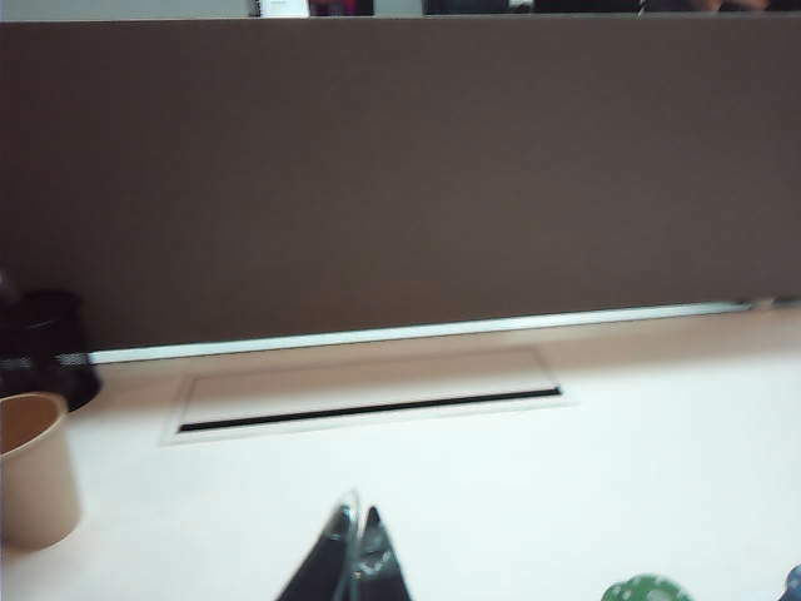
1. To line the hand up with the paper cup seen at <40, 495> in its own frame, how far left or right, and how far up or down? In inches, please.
9.8 inches left, 9.0 inches down
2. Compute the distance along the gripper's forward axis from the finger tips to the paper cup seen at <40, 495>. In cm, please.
21.3 centimetres
